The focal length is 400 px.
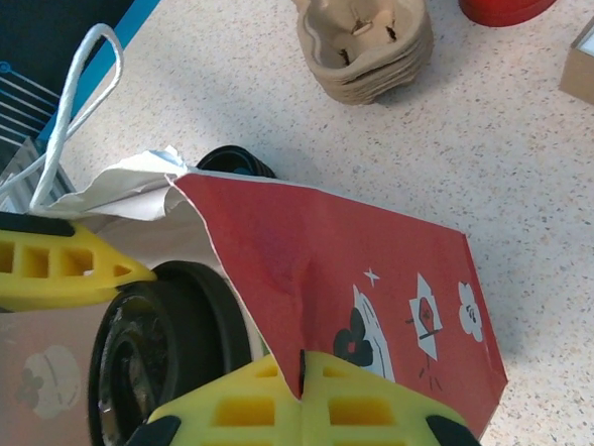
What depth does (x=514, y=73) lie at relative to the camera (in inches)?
13.68

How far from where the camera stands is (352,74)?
0.324m

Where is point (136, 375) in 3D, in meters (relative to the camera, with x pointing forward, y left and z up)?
(0.134, 0.055, -0.052)

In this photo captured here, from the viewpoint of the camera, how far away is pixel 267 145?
450 millimetres

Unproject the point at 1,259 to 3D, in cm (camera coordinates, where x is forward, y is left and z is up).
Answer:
(12.9, 9.8, -1.2)

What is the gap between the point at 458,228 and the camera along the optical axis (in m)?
0.337

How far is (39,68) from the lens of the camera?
2.093 feet

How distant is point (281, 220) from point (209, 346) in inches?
2.09

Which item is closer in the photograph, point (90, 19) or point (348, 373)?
point (348, 373)

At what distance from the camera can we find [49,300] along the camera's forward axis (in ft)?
0.430

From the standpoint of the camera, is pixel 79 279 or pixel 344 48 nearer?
pixel 79 279

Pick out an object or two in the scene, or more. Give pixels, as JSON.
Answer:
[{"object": "paper bag", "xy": [375, 281]}]

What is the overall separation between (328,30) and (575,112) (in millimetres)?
224

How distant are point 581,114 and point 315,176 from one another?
235 millimetres

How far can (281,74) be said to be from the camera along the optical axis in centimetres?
46.7

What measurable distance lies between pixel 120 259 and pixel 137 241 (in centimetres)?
1.6

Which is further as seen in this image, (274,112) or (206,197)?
(274,112)

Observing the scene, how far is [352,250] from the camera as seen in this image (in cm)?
12.2
